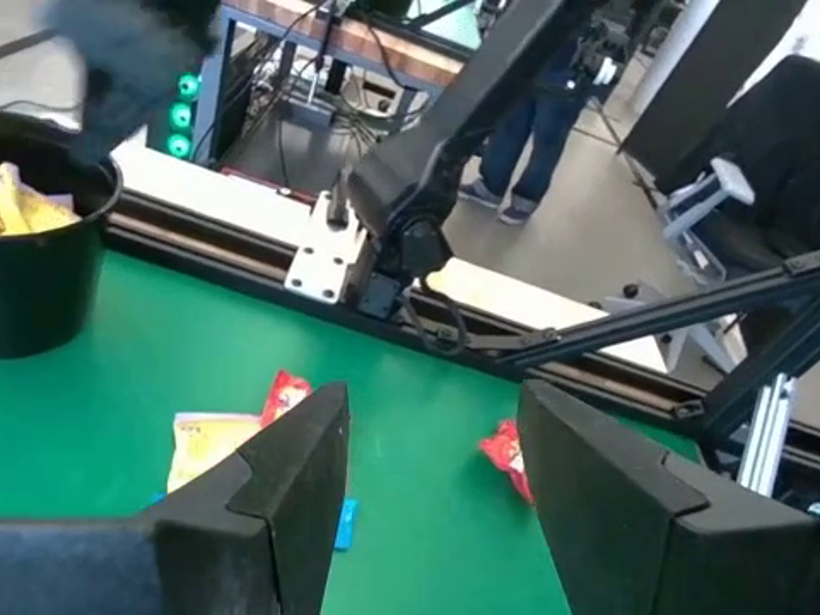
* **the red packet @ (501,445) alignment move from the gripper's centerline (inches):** 3.0 right, 7.5 down
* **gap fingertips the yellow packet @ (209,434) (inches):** 11.9
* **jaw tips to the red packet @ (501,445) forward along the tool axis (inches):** 10.9
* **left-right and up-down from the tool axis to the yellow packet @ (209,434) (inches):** 5.2 left, 5.9 down
